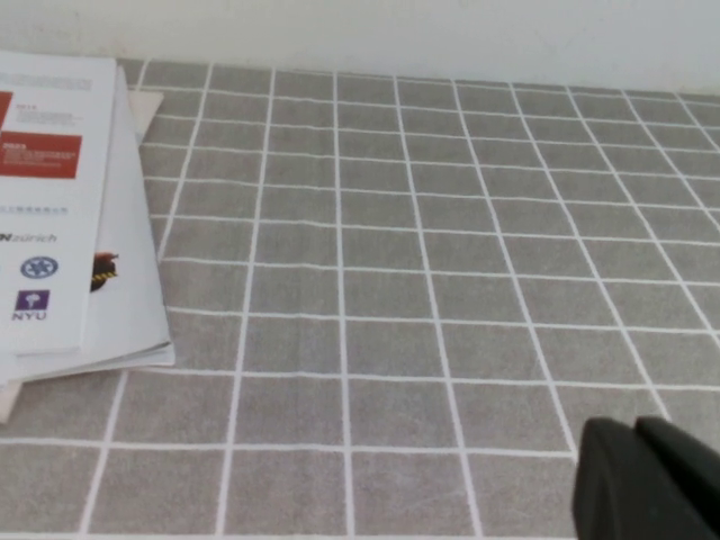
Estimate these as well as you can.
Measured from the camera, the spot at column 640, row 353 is 29 cm away.
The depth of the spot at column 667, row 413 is 27 cm.
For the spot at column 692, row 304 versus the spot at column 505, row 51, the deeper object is the spot at column 505, row 51.
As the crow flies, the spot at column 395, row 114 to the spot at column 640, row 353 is 20 cm.
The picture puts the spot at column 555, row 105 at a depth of 44 cm.
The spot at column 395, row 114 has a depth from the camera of 41 cm.
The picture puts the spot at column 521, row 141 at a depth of 40 cm.
